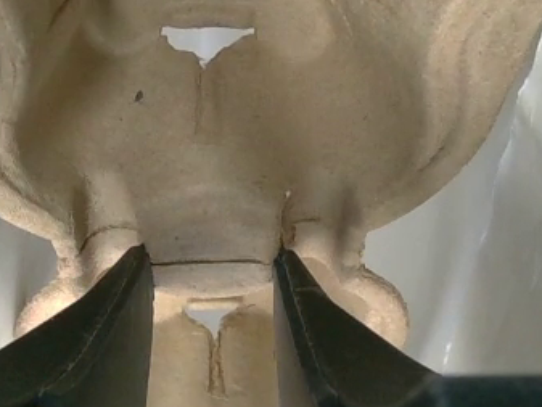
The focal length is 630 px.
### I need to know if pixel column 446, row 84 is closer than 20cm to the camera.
yes

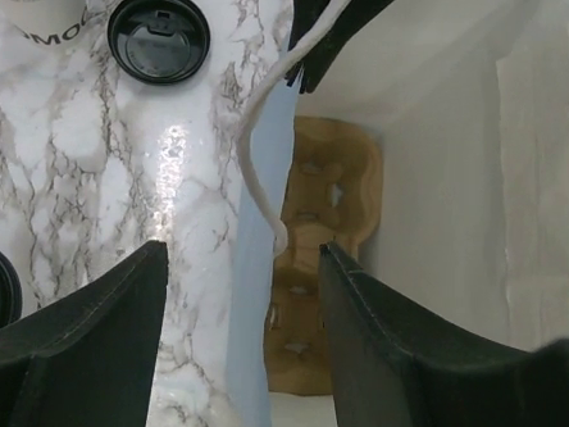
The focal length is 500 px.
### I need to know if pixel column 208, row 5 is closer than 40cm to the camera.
no

